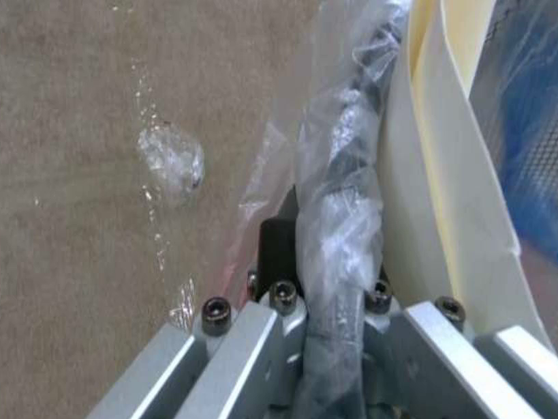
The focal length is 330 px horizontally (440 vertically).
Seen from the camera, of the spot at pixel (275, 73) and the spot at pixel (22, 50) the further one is the spot at pixel (275, 73).
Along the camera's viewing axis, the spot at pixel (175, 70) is 600 millimetres out.
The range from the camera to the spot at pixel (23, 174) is 449 millimetres.
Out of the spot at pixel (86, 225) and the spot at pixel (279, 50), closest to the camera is the spot at pixel (86, 225).
